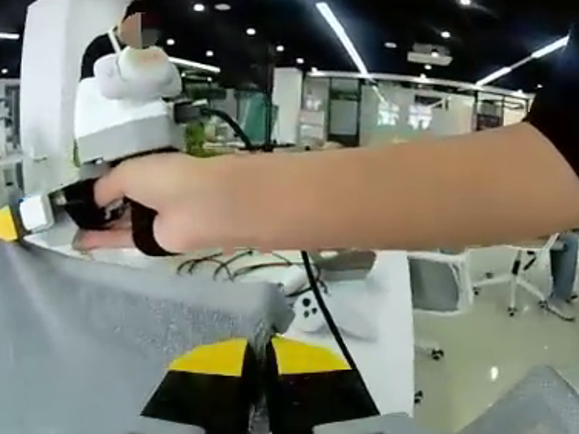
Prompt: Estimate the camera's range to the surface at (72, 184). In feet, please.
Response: 0.6 ft

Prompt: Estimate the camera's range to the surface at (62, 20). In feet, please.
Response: 7.4 ft

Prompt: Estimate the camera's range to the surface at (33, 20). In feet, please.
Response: 7.9 ft

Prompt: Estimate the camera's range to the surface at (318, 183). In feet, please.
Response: 0.5 ft

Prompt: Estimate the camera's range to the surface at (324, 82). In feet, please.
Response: 19.2 ft

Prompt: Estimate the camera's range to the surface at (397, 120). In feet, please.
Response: 19.1 ft

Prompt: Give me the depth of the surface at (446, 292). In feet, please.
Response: 3.8 ft

